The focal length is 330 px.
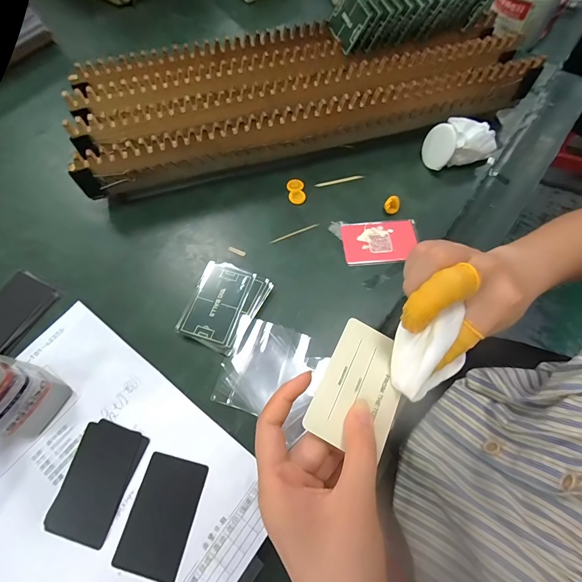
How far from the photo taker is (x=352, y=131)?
0.415m

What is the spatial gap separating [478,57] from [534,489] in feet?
1.639

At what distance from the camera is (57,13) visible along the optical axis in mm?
600

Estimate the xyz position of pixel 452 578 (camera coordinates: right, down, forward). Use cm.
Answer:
(12.8, 22.7, 25.8)

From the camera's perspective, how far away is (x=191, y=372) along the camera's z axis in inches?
12.79

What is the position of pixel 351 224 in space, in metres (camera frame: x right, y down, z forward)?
(0.074, -0.082, 0.400)

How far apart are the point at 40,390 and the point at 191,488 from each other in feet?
0.510

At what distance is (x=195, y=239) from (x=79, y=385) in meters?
0.195

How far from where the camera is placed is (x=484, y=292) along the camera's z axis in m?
0.202

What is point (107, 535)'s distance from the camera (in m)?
0.272

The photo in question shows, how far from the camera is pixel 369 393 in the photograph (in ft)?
0.727

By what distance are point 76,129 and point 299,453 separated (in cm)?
42.3

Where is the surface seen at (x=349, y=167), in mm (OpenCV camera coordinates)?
(77, -165, 435)

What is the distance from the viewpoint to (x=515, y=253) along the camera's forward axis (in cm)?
26.7

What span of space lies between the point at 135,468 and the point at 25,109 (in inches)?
23.37

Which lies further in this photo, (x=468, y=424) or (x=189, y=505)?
(x=468, y=424)

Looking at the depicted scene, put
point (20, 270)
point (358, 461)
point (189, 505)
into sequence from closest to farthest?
point (358, 461) < point (189, 505) < point (20, 270)

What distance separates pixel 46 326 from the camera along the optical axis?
352mm

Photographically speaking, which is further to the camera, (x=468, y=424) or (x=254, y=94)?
(x=254, y=94)

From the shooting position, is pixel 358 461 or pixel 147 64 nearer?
pixel 358 461

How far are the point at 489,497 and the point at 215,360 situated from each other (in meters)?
0.258

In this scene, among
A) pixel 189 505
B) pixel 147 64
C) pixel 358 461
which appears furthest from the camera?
pixel 147 64

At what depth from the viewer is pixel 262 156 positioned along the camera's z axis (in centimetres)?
41.2
